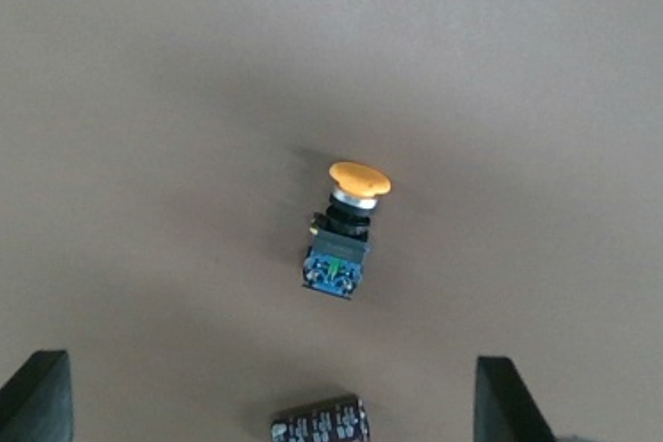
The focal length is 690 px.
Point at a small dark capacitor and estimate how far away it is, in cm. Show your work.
Location: (321, 428)
Edges: (272, 439), (366, 417)
Size in the image = sqrt((366 - 272)^2 + (439 - 417)^2) = 97 px
Actual size ≈ 6.3 cm
Distance = focal length * actual size / size in the image = 690 * 6.3 / 97 = 44.8 cm
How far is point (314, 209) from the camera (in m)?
0.450
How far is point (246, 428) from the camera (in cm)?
47.7
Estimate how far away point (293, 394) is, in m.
0.471
